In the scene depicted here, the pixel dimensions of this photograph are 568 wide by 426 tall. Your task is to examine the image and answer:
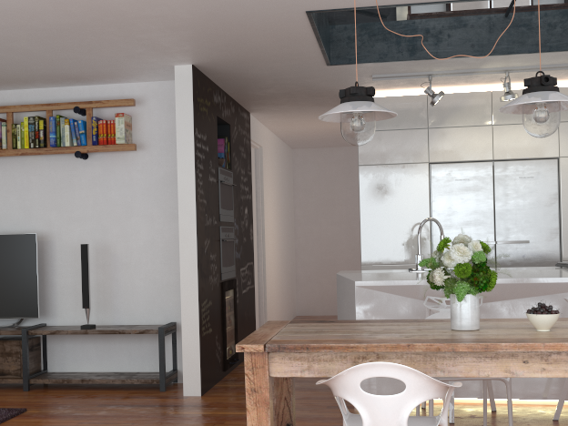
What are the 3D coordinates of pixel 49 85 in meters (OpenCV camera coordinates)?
(-1.96, -1.07, 6.73)

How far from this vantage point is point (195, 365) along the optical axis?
605 cm

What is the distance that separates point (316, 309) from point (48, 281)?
5891mm

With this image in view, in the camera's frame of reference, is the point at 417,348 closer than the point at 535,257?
Yes

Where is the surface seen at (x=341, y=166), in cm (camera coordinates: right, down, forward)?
(86, -69, 1207)

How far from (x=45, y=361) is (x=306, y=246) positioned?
5879 mm

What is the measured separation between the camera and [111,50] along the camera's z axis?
559 centimetres

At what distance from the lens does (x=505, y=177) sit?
286 inches

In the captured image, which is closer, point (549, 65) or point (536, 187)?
point (549, 65)

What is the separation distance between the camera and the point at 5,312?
664 cm

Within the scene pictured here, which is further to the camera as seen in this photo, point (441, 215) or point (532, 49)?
point (441, 215)

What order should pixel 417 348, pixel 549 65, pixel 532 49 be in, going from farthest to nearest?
pixel 549 65, pixel 532 49, pixel 417 348

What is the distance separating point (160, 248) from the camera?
667 centimetres

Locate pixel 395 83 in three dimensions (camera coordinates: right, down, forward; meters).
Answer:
(0.97, -1.13, 7.14)

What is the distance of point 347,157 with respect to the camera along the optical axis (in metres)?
12.1

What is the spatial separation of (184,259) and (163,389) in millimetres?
1052

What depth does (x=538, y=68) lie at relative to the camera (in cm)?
660

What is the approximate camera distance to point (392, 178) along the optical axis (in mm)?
7397

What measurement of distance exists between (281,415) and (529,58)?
3617 millimetres

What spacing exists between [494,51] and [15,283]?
4.23 meters

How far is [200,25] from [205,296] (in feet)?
7.21

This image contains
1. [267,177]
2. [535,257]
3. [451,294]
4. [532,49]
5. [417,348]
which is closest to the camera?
[417,348]

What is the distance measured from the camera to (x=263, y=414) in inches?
134
